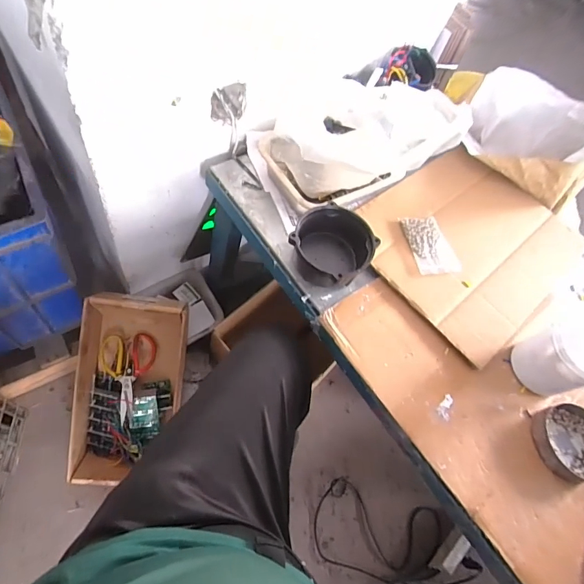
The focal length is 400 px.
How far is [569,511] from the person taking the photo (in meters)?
0.576

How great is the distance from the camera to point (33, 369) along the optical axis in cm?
92.2

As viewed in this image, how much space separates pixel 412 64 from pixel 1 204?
819 mm

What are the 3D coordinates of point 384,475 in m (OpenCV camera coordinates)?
(0.248, 0.498, 1.105)

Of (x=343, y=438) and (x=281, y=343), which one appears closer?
(x=281, y=343)

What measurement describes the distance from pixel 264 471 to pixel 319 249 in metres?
0.350

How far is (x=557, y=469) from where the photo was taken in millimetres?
593

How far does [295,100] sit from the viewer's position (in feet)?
2.471

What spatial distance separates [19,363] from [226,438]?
68.5cm

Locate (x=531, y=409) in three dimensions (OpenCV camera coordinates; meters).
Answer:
(0.376, 0.184, 0.654)

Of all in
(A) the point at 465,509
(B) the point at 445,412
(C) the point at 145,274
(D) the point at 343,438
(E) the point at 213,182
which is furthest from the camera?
(D) the point at 343,438

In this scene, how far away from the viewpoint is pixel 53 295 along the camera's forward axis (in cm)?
82.6

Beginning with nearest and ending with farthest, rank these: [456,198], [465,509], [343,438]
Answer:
[465,509]
[456,198]
[343,438]

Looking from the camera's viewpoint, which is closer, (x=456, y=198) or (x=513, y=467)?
(x=513, y=467)

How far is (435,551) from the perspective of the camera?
3.372 ft

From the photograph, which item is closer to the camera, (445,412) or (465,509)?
(465,509)

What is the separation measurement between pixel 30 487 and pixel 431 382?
938 mm

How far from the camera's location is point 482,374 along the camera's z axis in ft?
2.127

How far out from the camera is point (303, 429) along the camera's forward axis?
1.096 m

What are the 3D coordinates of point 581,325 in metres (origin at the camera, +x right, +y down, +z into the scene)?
(0.533, 0.061, 0.769)

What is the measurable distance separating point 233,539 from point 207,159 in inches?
25.00

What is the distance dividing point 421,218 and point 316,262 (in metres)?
0.238

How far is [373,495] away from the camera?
1079 millimetres
